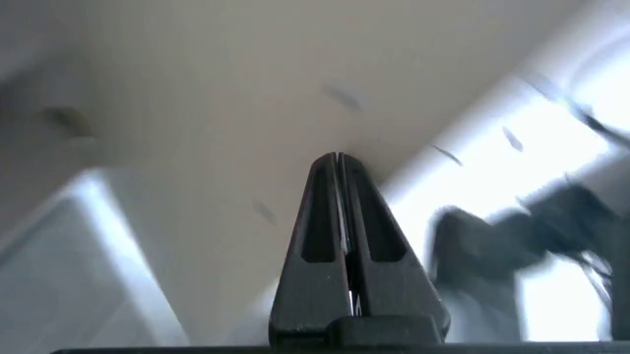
[request] How far away from the viewer does the spot at pixel (x=34, y=282) sit, in cm? Roughly is fine.
[reply] That's 57 cm.
[request] Please estimate how far the spot at pixel (x=126, y=316) lies from the spot at pixel (x=84, y=332). Use cm. Roughly is fine.
[reply] Looks like 7 cm.
[request] Find out if the spot at pixel (x=79, y=271) is farther than 120 cm from the camera
[reply] No
[request] In this picture, how far from the camera is the spot at pixel (x=89, y=329), in cm? Roughly is fine.
[reply] 58 cm.
